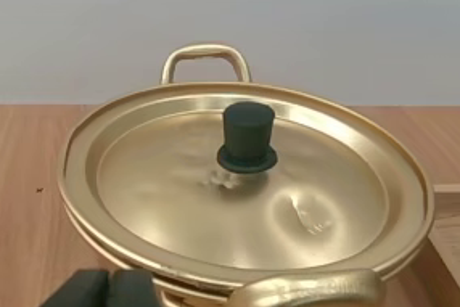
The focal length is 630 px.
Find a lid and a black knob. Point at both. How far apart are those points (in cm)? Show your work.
Lid: at (213, 184), depth ≈ 27.0 cm
Black knob: at (245, 151), depth ≈ 27.7 cm
Offset in the image plane ≈ 2.0 cm
Depth offset = 27.7 − 27.0 = 0.7 cm
Total distance = √(offset in the image plane² + depth offset²) = √(2.0² + 0.7²) = 2.1 cm
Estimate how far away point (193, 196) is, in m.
0.263
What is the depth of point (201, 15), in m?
0.458
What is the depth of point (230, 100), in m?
0.347
